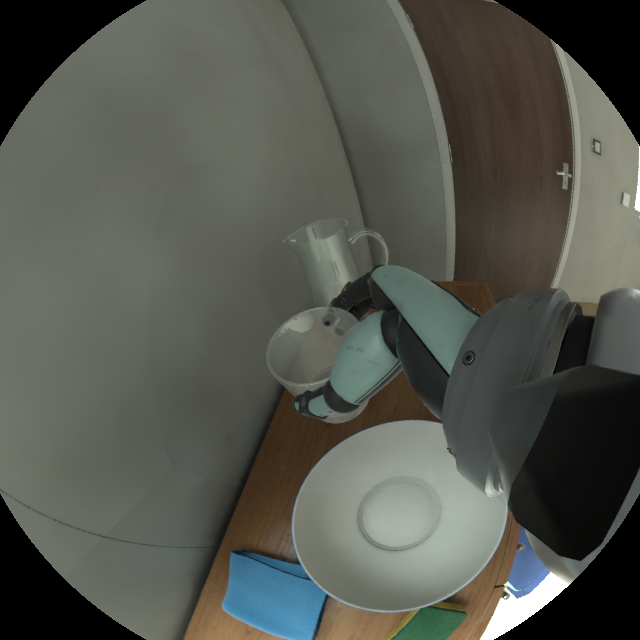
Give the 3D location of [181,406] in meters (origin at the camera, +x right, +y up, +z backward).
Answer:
(-0.164, -0.102, -0.210)

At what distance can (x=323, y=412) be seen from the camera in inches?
4.81

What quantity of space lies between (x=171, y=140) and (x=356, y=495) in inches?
19.88

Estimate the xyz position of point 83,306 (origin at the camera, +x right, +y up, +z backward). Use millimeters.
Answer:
(-208, 12, -112)

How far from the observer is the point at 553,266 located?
78.7 cm

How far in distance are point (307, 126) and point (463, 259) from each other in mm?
1073

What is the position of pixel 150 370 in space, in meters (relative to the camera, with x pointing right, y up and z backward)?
(-0.178, -0.053, -0.178)

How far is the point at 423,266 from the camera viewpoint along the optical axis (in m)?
1.175

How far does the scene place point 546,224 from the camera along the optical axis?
2.180 ft

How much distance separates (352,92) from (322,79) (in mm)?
160

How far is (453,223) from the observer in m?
0.928

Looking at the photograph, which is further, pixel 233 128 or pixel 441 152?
pixel 441 152

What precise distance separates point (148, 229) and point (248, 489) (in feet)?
1.261

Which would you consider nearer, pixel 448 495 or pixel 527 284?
pixel 448 495

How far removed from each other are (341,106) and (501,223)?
1002mm

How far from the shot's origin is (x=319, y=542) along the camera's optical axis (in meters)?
0.154

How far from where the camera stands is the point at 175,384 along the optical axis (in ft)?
0.677

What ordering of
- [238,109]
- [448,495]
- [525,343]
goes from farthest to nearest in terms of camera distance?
[238,109]
[448,495]
[525,343]

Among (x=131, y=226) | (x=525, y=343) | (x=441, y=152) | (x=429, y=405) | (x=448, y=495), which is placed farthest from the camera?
(x=441, y=152)

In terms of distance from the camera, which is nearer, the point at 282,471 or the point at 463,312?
the point at 463,312

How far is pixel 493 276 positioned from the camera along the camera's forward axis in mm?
1045

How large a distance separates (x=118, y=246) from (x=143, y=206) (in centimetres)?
5.3

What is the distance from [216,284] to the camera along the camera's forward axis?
26.8cm
